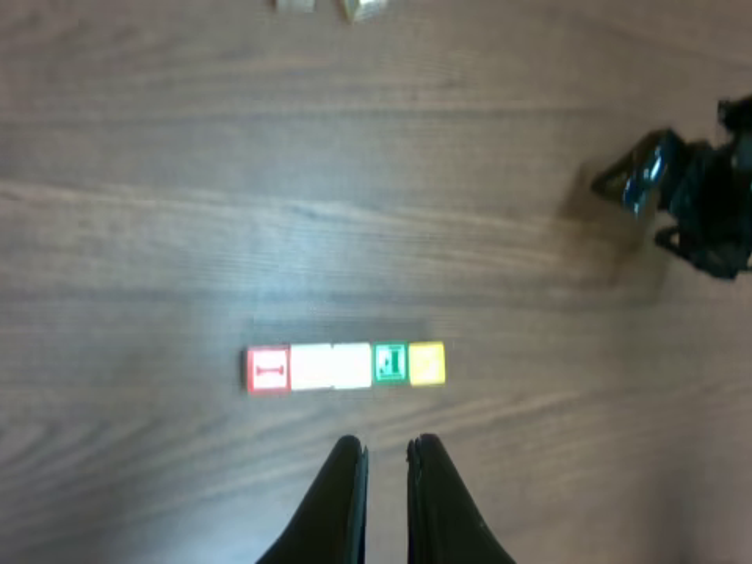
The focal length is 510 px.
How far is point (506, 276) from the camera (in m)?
0.461
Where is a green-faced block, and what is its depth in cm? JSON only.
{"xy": [390, 375], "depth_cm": 38.4}
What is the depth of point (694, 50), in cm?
56.8
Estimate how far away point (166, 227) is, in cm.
36.6
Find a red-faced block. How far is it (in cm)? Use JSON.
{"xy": [270, 378], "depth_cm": 35.4}
